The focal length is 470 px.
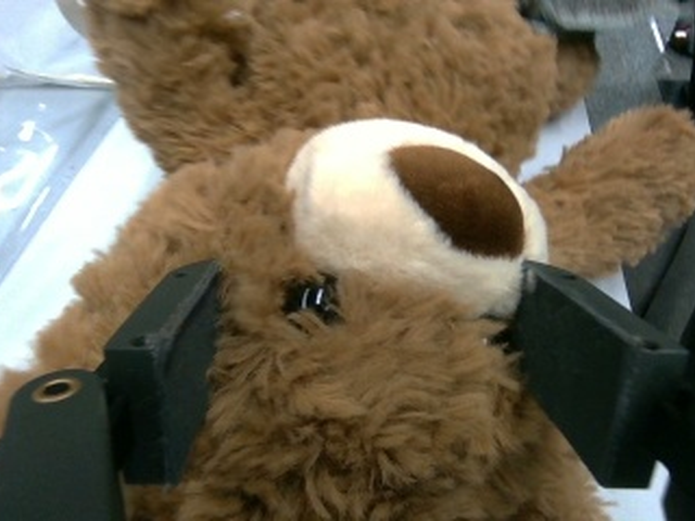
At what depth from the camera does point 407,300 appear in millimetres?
97

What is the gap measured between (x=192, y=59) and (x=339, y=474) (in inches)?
5.83

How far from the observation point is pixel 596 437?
0.247ft

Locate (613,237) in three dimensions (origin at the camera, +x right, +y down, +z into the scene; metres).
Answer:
(0.092, -0.008, 0.166)

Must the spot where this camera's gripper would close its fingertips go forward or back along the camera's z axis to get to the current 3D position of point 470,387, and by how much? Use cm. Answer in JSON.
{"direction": "back", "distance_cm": 2.2}

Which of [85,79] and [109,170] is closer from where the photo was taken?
[109,170]

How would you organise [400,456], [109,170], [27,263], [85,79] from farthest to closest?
1. [85,79]
2. [109,170]
3. [27,263]
4. [400,456]

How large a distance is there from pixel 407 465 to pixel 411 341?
23 millimetres

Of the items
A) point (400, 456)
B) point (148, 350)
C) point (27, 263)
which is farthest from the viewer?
point (27, 263)

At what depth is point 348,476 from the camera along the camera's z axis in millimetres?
86

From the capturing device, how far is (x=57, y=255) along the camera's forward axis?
0.237 m

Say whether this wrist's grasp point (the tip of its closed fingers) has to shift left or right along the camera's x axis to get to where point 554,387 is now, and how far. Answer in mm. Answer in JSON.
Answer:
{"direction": "right", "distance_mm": 33}

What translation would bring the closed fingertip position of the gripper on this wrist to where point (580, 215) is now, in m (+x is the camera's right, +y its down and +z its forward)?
(0.076, -0.023, 0.051)

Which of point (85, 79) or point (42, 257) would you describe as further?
point (85, 79)

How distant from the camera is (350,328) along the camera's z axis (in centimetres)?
9.4

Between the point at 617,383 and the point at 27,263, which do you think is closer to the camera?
the point at 617,383

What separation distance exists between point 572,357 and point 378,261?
0.039m

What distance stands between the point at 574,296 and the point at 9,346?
0.231m

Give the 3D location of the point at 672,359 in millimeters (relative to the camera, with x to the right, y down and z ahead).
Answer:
(46, 14, 68)

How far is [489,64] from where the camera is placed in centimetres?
18.2

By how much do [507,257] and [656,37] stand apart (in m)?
1.813

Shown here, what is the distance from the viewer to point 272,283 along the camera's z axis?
0.326ft

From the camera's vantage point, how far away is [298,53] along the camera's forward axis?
169mm

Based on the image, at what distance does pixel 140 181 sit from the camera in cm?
26.6

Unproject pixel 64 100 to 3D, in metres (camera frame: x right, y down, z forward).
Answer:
(-0.198, -0.111, 0.317)

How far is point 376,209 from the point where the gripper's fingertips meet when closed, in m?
0.024

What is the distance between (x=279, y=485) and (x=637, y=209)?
0.493 feet
